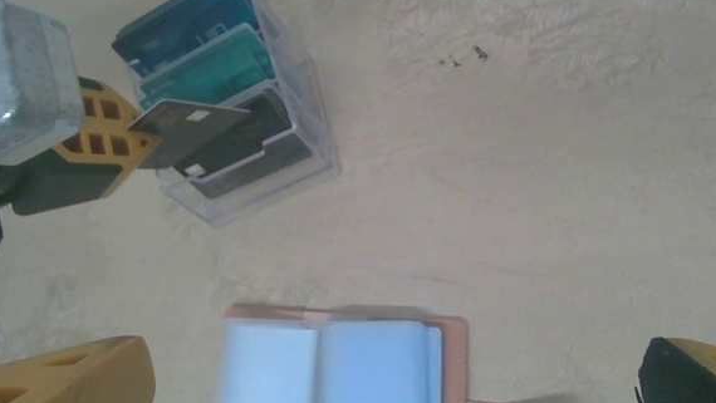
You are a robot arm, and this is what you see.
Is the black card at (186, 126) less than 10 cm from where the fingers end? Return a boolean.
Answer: false
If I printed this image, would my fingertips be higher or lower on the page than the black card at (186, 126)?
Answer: lower
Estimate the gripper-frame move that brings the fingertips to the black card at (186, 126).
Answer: 11.7 cm to the left; 2.1 cm down; 18.5 cm forward
